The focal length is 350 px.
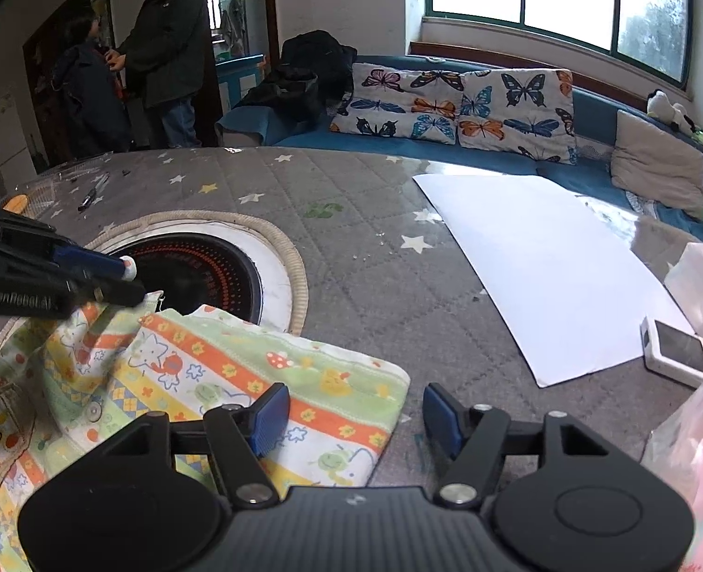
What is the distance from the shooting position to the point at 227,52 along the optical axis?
117.00 inches

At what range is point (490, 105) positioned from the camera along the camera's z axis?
53.77 inches

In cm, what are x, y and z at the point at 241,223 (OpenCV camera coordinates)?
(-10.1, -5.8, 30.6)

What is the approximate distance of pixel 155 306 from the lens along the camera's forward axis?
21.7 cm

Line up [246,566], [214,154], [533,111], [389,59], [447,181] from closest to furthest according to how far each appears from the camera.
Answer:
1. [246,566]
2. [447,181]
3. [214,154]
4. [533,111]
5. [389,59]

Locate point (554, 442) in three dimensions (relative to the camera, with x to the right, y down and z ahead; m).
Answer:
(0.049, 0.037, 0.067)

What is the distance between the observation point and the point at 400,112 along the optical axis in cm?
145.9

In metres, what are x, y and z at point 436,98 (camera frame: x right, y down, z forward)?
(0.396, -0.891, 1.435)

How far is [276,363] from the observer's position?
0.172 metres

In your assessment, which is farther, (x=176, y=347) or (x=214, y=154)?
(x=214, y=154)

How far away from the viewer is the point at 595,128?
4.143 feet

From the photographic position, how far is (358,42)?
5.180 feet

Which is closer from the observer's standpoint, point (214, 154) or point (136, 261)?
point (136, 261)

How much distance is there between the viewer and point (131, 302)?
7.15 inches

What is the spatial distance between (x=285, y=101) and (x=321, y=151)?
41.18 inches

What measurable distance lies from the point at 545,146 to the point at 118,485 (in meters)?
1.716

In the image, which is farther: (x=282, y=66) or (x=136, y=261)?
(x=282, y=66)

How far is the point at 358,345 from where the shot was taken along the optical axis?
0.193 metres

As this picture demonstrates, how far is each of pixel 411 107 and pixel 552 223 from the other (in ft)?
4.627

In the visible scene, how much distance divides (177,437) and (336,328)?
13.0 cm

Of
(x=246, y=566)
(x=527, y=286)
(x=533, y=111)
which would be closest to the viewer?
(x=246, y=566)

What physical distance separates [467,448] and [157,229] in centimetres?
34.5

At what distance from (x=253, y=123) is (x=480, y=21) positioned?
5.784 ft
